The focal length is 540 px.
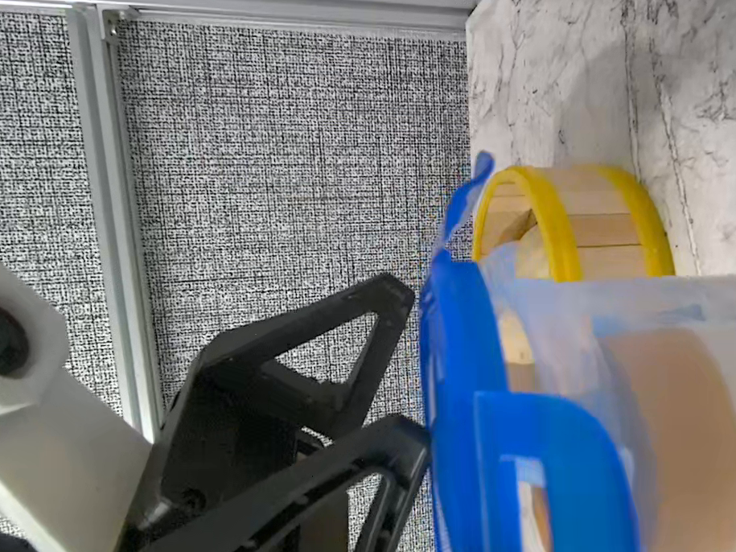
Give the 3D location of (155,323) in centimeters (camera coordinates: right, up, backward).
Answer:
(-23.5, -5.5, -69.1)

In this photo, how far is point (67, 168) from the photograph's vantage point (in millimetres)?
670

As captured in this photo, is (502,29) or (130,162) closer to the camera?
(502,29)

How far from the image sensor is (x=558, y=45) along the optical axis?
382 mm

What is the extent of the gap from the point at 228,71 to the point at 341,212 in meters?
0.188

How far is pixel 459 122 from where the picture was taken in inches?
27.49

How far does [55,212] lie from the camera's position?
673 mm

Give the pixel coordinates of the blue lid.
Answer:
(599, 504)

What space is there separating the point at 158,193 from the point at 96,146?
0.231 feet

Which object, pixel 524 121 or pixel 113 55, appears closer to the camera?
pixel 524 121

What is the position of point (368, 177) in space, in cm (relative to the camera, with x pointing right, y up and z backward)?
(0.8, 11.3, -69.8)

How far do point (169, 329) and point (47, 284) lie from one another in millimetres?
126

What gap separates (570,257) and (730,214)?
2.87 inches

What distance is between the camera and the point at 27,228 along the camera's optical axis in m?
0.672

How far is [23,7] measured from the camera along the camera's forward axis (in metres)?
0.646

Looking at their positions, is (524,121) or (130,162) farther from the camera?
(130,162)

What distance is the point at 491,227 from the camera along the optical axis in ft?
1.227

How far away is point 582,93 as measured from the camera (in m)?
0.345
